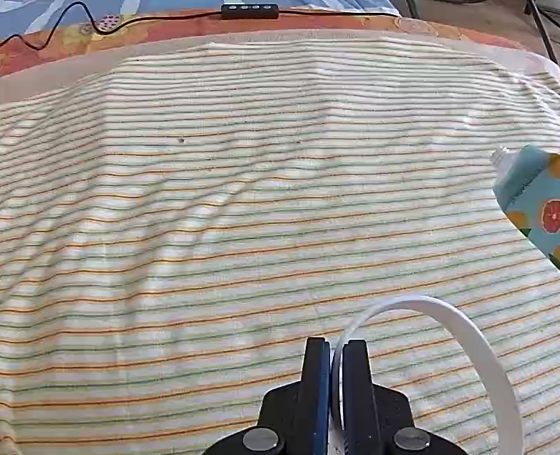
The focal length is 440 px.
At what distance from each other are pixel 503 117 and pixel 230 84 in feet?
0.79

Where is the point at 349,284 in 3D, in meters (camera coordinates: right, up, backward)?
(0.037, -0.031, -0.233)

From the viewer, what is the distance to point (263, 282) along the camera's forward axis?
0.23 meters

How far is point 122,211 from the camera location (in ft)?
0.84

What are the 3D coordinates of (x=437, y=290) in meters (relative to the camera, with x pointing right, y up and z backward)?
(0.087, -0.035, -0.234)

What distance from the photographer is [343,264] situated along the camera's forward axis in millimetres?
241

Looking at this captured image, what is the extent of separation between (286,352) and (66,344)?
0.11m

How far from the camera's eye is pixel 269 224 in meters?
0.26

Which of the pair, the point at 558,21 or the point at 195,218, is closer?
the point at 195,218

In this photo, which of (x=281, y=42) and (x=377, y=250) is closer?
(x=377, y=250)

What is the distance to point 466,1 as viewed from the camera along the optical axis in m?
1.50

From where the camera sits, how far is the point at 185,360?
0.20 meters

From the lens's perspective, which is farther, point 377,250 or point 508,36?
point 508,36

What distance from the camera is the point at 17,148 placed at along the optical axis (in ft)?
0.96

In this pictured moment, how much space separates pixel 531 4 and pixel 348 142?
1.35m

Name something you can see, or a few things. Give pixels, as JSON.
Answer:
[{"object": "white band", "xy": [446, 353]}]

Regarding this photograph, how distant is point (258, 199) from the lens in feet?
0.88

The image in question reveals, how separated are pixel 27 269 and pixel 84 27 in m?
0.36
